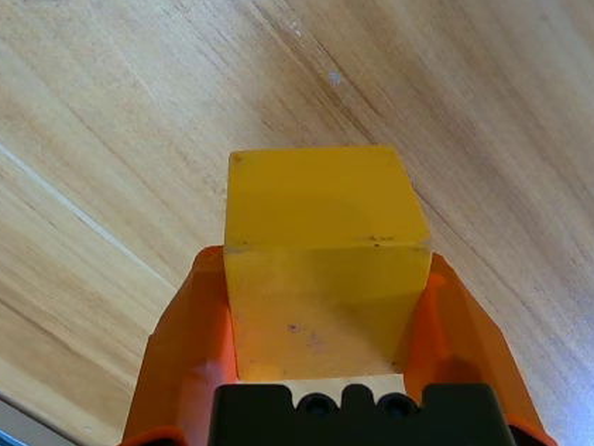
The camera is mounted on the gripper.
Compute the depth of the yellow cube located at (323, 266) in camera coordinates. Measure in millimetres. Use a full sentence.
As far as I can tell, the yellow cube located at (323, 266) is 113 mm from the camera.
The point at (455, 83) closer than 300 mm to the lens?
yes
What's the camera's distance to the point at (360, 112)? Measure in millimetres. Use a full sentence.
The estimated depth of the point at (360, 112) from the camera is 173 mm.
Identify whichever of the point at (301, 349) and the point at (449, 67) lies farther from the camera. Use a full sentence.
Given the point at (301, 349) and the point at (449, 67), the farther one from the lens is the point at (449, 67).
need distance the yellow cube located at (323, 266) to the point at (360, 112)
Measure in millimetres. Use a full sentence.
The actual distance between the yellow cube located at (323, 266) and the point at (360, 112) is close to 76 mm.
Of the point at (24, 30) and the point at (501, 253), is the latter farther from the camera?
yes
